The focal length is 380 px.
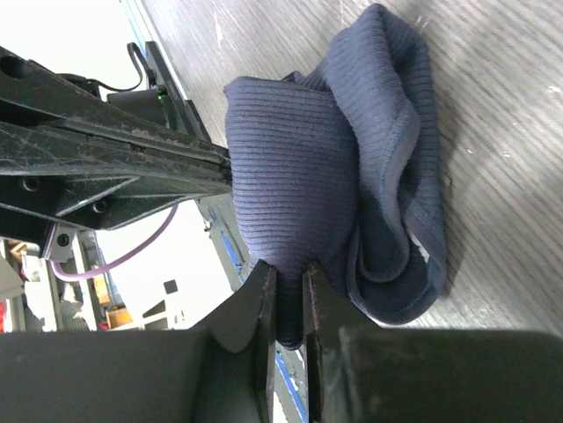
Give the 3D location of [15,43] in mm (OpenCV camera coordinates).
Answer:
(-397, -250, 582)

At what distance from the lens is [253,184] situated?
12.6 cm

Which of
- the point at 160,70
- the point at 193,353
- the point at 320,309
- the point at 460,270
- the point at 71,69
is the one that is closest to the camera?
the point at 193,353

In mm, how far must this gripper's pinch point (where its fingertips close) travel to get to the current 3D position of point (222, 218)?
225

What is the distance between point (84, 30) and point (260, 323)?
2.266ft

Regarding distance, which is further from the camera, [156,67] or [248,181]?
[156,67]

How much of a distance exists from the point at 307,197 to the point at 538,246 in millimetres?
66

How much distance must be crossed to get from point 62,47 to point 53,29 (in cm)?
2.7

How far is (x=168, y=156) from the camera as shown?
0.457 ft

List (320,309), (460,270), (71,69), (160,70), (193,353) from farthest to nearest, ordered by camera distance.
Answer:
(71,69)
(160,70)
(460,270)
(320,309)
(193,353)

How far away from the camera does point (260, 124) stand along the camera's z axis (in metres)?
0.126

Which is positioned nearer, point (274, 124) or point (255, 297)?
point (255, 297)

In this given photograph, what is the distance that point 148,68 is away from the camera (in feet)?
1.517

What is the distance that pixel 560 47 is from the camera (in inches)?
3.16

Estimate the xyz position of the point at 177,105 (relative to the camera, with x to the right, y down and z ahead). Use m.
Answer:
(-0.106, -0.108, 0.392)

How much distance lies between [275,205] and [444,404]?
0.097 m

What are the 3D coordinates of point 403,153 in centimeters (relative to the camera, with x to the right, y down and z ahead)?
(3.5, -1.7, 10.9)

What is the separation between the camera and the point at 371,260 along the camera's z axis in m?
0.139

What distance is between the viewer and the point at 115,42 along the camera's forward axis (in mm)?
647

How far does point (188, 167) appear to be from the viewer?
5.49 inches

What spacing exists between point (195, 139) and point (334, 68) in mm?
56

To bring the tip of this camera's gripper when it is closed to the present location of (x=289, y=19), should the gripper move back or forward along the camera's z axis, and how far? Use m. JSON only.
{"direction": "forward", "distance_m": 0.028}

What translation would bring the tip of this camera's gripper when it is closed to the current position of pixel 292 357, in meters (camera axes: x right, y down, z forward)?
(0.005, 0.089, 0.133)

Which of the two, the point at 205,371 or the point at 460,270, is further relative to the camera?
the point at 460,270

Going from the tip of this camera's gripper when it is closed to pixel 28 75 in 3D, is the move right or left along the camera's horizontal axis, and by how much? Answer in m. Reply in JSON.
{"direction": "left", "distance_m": 0.088}

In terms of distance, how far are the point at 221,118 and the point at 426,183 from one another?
0.707ft

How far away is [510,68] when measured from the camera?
0.299 ft
